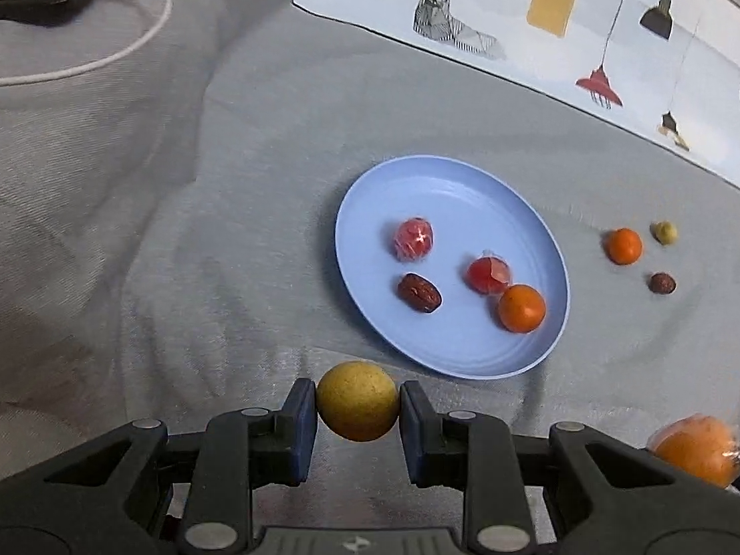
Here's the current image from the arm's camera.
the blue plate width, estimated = 8 inches.
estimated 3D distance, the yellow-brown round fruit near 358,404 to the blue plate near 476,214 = 12 inches.
